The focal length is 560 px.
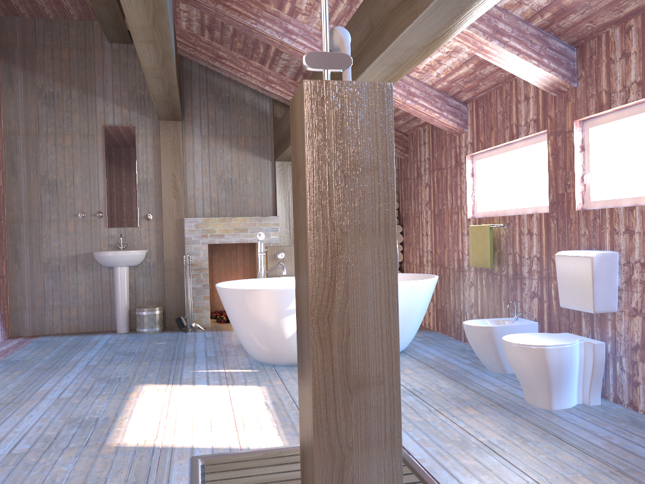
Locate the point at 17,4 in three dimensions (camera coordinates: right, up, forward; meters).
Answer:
(-3.29, 2.56, 6.03)

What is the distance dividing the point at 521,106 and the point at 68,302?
208 inches

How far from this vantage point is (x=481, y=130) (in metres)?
4.84

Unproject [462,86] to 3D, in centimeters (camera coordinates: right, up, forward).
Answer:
(119, 133, 477)

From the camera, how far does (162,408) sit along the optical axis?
137 inches

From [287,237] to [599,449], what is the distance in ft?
15.6

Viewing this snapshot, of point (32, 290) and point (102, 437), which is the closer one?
point (102, 437)

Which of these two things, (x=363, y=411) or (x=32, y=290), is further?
(x=32, y=290)

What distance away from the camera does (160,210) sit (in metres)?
6.70

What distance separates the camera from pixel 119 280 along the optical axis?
6354 millimetres

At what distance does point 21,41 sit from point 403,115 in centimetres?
441

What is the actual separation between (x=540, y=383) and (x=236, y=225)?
4274 millimetres

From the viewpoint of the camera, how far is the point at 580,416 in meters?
3.12

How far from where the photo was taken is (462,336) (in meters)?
5.33

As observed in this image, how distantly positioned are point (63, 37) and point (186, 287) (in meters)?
3.22

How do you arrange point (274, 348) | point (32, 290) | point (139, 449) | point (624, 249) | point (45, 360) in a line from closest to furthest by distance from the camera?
point (139, 449)
point (624, 249)
point (274, 348)
point (45, 360)
point (32, 290)

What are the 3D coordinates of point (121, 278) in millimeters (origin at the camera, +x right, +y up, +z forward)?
(-2284, -420, 6359)

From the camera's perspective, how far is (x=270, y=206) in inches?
275

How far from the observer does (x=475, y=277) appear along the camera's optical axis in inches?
199

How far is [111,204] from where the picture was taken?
6548 millimetres

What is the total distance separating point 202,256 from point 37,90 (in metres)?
2.66

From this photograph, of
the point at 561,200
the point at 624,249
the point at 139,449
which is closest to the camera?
the point at 139,449

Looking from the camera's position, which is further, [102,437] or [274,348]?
[274,348]
